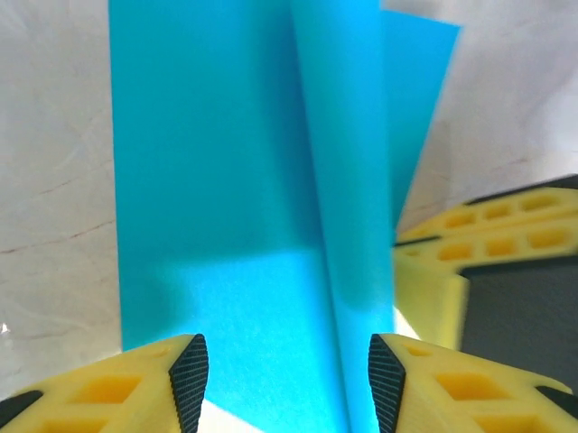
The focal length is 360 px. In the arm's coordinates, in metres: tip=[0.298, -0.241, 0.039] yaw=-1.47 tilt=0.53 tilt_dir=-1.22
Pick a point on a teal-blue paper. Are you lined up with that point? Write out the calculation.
Teal-blue paper: pixel (221, 252)
Going straight down, the gripper lands at: (250, 309)
Error right in the image ≈ -0.009 m
Error up in the image ≈ 0.021 m
Image right, in the arm's axes = (cos(yaw), sin(yaw)) = (cos(-1.47), sin(-1.47)) = (0.101, -0.995)
Image up, in the arm's axes = (-sin(yaw), cos(yaw)) = (0.995, 0.101)
Move = error right * image right + error up * image up = -0.009 * (0.101, -0.995) + 0.021 * (0.995, 0.101) = (0.020, 0.011) m
Target = tip + move = (0.298, -0.241) + (0.020, 0.011) = (0.318, -0.230) m
Length of the move = sqrt(0.020^2 + 0.011^2) = 0.023 m
Lined up (within 0.02 m)? 0.023 >= 0.02, so no
